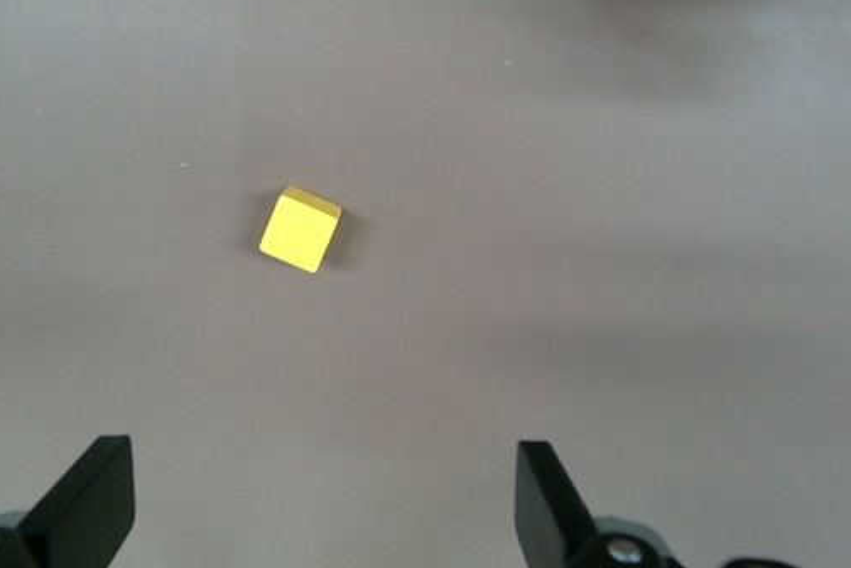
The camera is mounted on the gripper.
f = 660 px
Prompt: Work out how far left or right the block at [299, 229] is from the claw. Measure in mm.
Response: left by 44 mm

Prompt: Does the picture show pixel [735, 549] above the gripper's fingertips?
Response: no

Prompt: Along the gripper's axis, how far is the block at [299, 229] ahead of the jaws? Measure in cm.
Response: 35.6 cm

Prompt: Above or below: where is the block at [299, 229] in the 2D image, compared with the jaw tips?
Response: above

